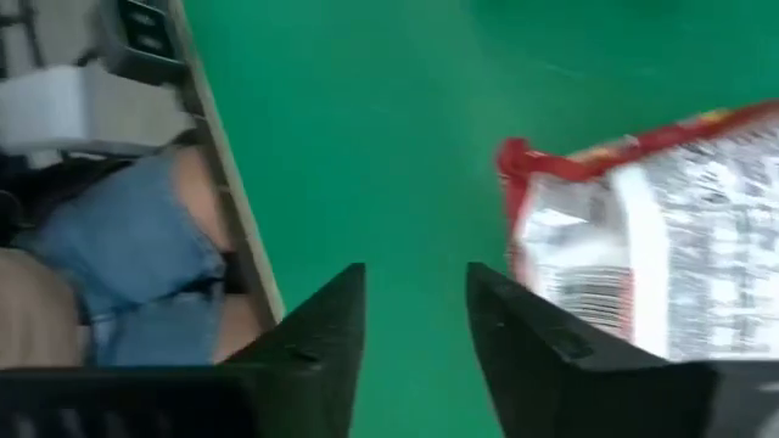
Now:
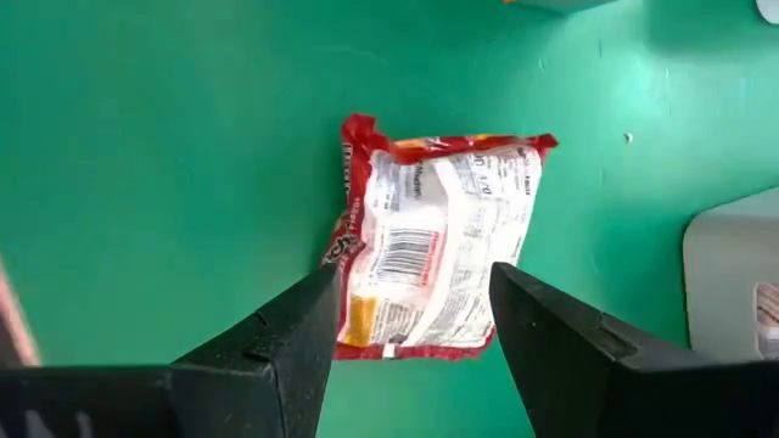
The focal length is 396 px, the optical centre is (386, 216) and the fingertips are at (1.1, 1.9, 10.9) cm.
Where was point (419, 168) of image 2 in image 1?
[602, 183]
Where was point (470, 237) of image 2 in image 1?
[689, 272]
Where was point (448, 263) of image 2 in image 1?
[652, 310]
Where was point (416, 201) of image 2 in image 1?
[596, 228]
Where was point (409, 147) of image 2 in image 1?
[589, 159]
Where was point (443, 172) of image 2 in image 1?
[626, 184]
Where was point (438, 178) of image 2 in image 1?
[616, 194]
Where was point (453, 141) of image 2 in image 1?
[659, 135]
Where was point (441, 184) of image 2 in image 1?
[618, 202]
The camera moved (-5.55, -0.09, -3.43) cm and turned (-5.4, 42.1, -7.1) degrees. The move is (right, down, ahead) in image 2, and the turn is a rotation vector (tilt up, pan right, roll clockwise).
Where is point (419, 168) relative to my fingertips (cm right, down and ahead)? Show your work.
Same point in image 1: (602, 183)
Lens distortion: small
Corrected for the turn = (602, 183) rotated by (5.4, -42.1, 7.1) degrees = (297, 156)
Shift in x = 297 - 419 = -122 px
Pixels from centre = 297 - 386 = -89 px
Depth = (focal length * move right - pixels from centre * move ahead) / shift = (396 * (-5.55) - (-89) * (-3.43)) / (-122) = (-2197.8 - 305.27) / (-122) = -2503.07 / (-122) = 20.5 cm
Right of the camera = (x - centre x) * depth / focal length = (419 - 386) * 20.5 / 396 = 1.7 cm
Down from the camera = (y - centre y) * depth / focal length = (168 - 216) * 20.5 / 396 = -2.5 cm
Offset = (right, down, depth) - fingertips = (1.7, -2.5, 20.5) - (1.1, 1.9, 10.9) = (0.6, -4.4, 9.6) cm
Is that point where the fingertips would close? no
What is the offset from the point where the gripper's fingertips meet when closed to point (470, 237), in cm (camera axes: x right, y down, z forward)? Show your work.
Same point in image 1: (689, 272)
Lens distortion: small
Corrected for the turn = (689, 272) rotated by (5.4, -42.1, 7.1) degrees = (348, 239)
Shift in x = 348 - 470 = -122 px
Pixels from centre = 348 - 386 = -38 px
Depth = (focal length * move right - pixels from centre * move ahead) / shift = (396 * (-5.55) - (-38) * (-3.43)) / (-122) = (-2197.8 - 130.34) / (-122) = -2328.14 / (-122) = 19.1 cm
Right of the camera = (x - centre x) * depth / focal length = (470 - 386) * 19.1 / 396 = 4.1 cm
Down from the camera = (y - centre y) * depth / focal length = (237 - 216) * 19.1 / 396 = 1.0 cm
Offset = (right, down, depth) - fingertips = (4.1, 1.0, 19.1) - (1.1, 1.9, 10.9) = (3.0, -0.9, 8.2) cm
Is that point where the fingertips would close? no
